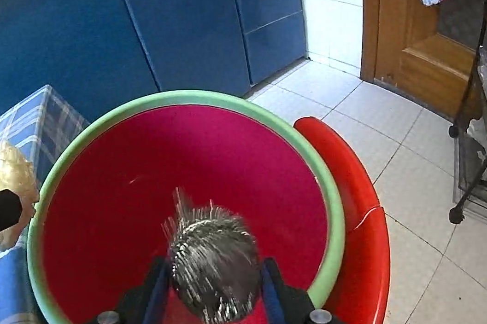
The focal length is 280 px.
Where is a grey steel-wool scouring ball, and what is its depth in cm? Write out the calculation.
Location: (216, 269)
Endpoints: (171, 260), (258, 254)
Span in the image = √((258 - 171)² + (260 - 254)²) = 87 px
True span ≈ 3.6 cm
Depth = focal length · true span / span in the image = 280 · 3.6 / 87 = 11.6 cm
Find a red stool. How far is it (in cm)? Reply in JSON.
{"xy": [366, 237], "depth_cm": 19.2}
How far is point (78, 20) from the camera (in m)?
0.548
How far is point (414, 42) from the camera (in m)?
0.751
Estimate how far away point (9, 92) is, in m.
0.527
